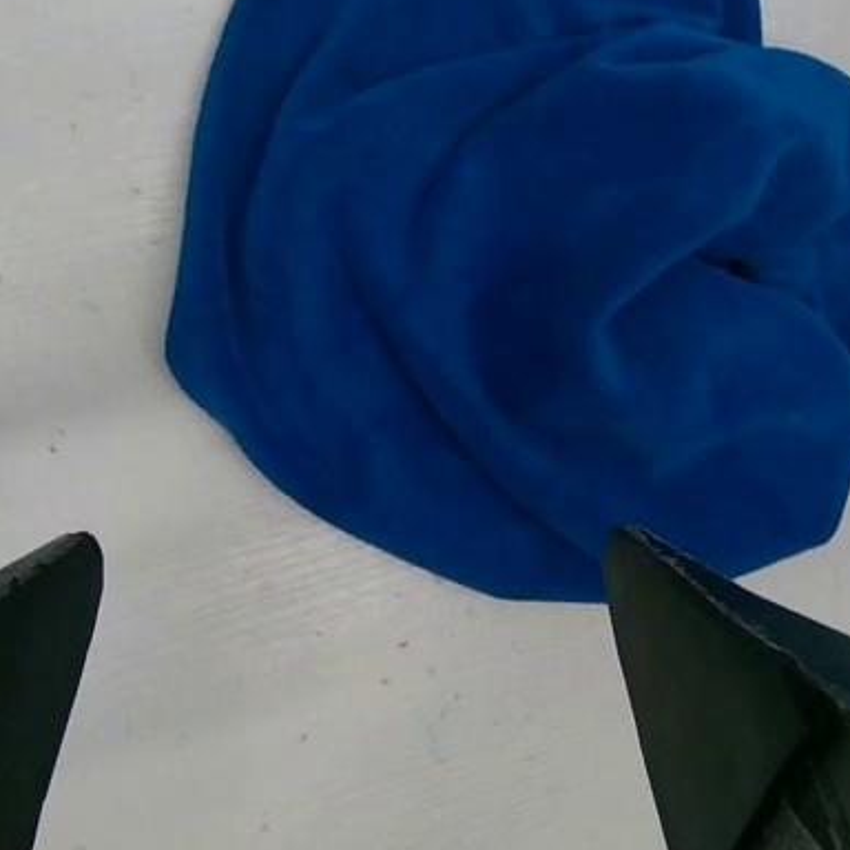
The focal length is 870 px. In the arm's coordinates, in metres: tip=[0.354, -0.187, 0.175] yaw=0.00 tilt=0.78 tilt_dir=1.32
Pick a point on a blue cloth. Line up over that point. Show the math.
Blue cloth: pixel (532, 284)
Where the gripper would land: (267, 430)
Offset right in the picture ≈ 0.087 m
Offset up in the picture ≈ 0.049 m
Picture right, in the arm's axes = (cos(yaw), sin(yaw)) = (cos(0.00), sin(0.00)) = (1.000, 0.000)
Picture up, in the arm's axes = (-sin(yaw), cos(yaw)) = (0.000, 1.000)
Move = offset right × picture right + offset up × picture up = 0.087 × (1.000, 0.000) + 0.049 × (0.000, 1.000) = (0.087, 0.049) m
Goal = tip + move = (0.354, -0.187) + (0.087, 0.049) = (0.441, -0.138) m
Distance to move = √(0.087² + 0.049²) = 0.100 m
Lined up to begin with (within 0.02 m)? 0.100 ≥ 0.02, so no
